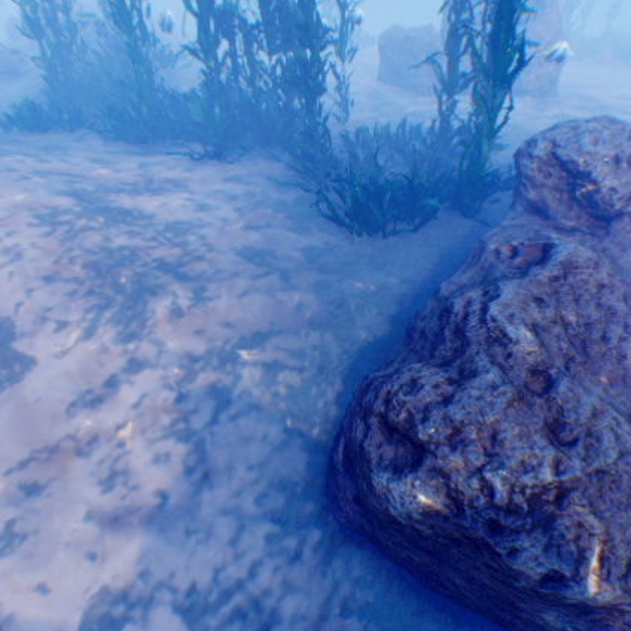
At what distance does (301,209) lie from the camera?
8603 mm

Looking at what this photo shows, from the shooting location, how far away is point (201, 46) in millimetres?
10112

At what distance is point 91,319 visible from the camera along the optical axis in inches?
247

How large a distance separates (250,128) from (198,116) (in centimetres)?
125

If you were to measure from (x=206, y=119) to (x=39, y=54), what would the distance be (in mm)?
11765

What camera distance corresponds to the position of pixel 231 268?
697 cm

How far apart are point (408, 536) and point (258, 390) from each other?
7.91 ft

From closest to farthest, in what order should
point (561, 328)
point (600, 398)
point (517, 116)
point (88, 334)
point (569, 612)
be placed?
point (569, 612) → point (600, 398) → point (561, 328) → point (88, 334) → point (517, 116)

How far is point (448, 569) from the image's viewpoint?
4.16 meters

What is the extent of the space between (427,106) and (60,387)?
14.4 meters

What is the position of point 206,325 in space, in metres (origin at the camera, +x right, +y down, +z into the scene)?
(-1.39, 0.13, 6.25)

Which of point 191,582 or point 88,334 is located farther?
point 88,334

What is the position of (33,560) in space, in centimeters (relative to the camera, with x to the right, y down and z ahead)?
(-268, 234, 469)

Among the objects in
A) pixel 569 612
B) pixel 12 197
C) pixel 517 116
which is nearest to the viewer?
pixel 569 612

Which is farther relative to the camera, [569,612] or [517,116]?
[517,116]

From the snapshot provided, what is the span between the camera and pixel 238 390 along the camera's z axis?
5.69 meters

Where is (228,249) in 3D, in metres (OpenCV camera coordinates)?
(-1.29, -1.00, 7.34)

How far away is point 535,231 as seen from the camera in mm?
5696

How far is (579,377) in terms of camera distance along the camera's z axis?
4.30 metres

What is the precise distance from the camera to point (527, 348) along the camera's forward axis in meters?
4.03

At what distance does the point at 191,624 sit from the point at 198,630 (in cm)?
9

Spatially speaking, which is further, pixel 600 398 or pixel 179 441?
pixel 179 441

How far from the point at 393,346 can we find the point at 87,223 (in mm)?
4900
